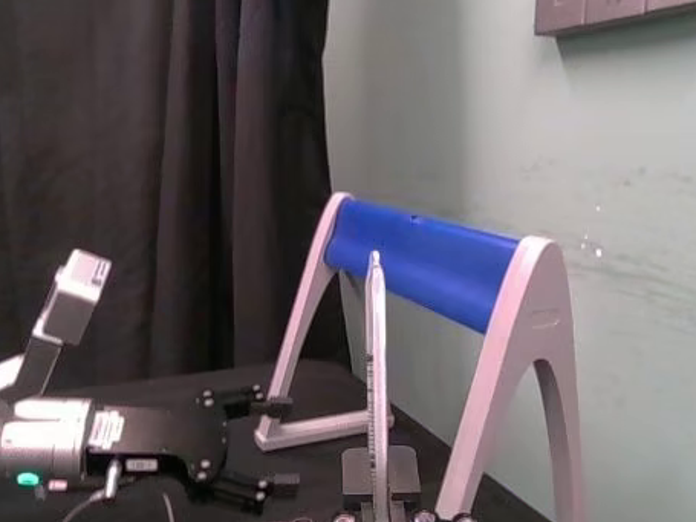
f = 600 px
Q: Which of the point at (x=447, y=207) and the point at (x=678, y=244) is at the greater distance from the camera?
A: The point at (x=447, y=207) is more distant.
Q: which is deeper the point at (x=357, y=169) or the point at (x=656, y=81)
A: The point at (x=357, y=169) is further.
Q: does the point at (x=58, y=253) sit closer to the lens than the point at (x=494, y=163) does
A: No.
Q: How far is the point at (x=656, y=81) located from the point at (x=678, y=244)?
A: It comes to 194 millimetres.
